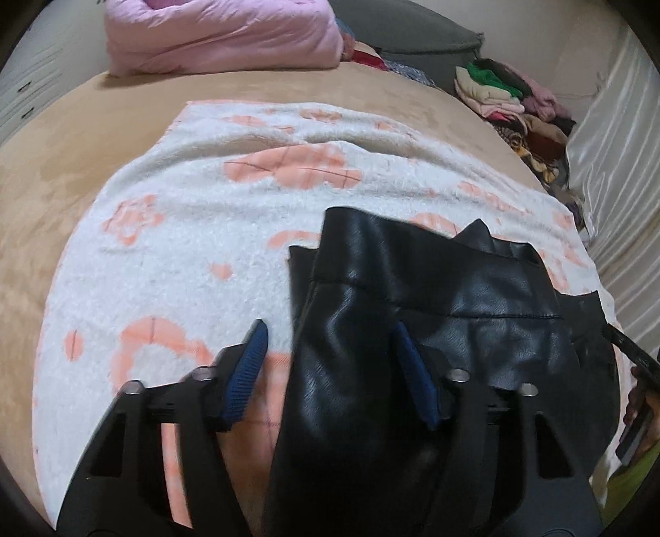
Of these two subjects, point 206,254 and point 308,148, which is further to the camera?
point 308,148

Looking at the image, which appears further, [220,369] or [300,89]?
[300,89]

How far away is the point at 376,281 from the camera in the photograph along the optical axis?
154 mm

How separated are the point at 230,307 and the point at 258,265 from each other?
0.130 feet

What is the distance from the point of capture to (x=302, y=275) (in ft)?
0.586

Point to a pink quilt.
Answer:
(222, 32)

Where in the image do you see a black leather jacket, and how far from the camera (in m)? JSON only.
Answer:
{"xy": [433, 313], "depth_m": 0.154}

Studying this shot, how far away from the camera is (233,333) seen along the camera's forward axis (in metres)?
0.148

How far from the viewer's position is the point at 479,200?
1.128 ft

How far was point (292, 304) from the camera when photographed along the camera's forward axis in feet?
0.555

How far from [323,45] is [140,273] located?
2.869 ft

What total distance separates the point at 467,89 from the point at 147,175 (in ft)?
6.017

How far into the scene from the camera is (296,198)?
0.777 ft

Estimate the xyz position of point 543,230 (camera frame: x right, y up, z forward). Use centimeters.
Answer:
(45.0, 6.9, 38.8)

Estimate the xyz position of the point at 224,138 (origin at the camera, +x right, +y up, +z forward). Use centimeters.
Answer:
(-11.7, 13.9, 24.1)

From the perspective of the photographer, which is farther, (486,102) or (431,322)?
(486,102)

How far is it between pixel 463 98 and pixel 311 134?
166.4 centimetres

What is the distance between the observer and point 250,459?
0.347 ft

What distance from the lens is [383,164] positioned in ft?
1.022
